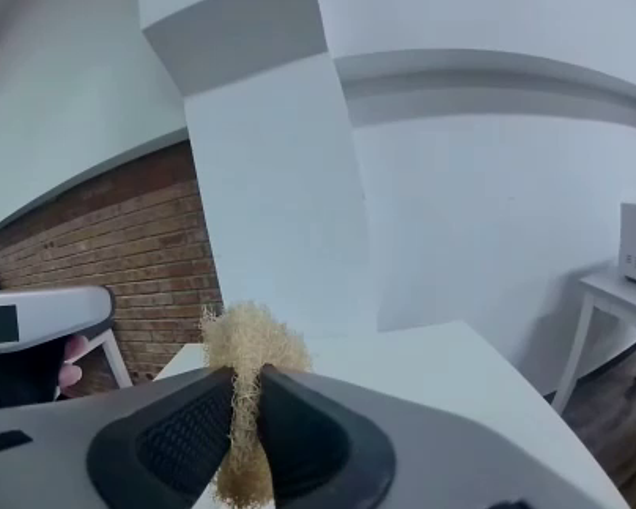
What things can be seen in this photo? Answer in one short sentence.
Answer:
A gripper with a tan fibrous bundle, white tables, a brick wall, white walls, part of a hand and a grey and black device are in view.
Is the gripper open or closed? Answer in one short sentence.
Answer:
The gripper is mostly closed, with its jaws pinched around something.
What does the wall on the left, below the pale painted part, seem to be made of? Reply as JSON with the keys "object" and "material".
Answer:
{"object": "lower left wall", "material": "brick"}
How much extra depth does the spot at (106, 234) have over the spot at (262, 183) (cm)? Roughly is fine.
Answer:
19 centimetres.
